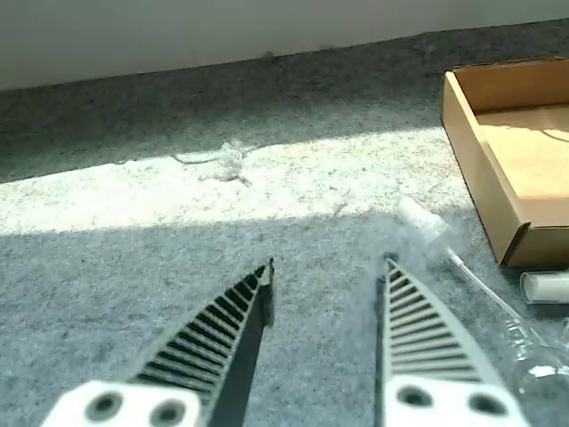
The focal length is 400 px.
As seen in the photo, which lies farther from the camera: pixel [92, 172] or the grey carpet at [132, 241]?
Pixel [92, 172].

What is the distance between the camera and pixel [50, 203] (inches)?
13.2 in.

How far is it from the grey carpet at [132, 241] over to pixel [99, 18] (inches)?
9.9 in.

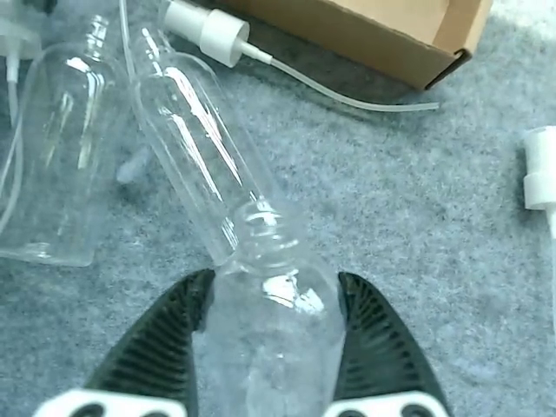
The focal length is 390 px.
As seen in the photo, which lies farther from the camera: pixel [540, 238] or pixel [462, 36]?
Pixel [540, 238].

What is the distance between the camera and pixel [135, 214] (inches)?
7.6 in.

How far is it from the box at [374, 38] over to pixel [540, 238] (inches)?
5.5 in.

